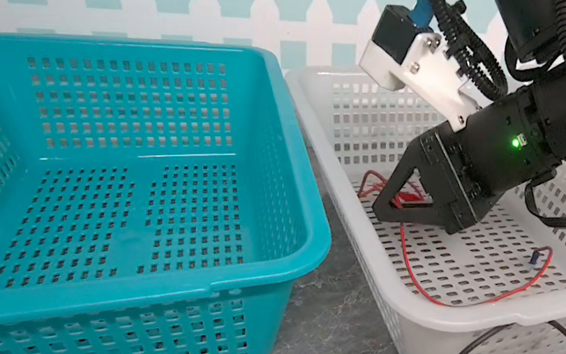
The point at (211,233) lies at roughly 17.5 in from the camera.
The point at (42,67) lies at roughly 20.7 in from the camera.
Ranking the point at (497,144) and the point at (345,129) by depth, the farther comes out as the point at (345,129).
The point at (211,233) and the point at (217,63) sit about 7.0 in from each other.
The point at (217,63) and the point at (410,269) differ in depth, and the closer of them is the point at (410,269).
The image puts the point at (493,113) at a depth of 11.5 in.
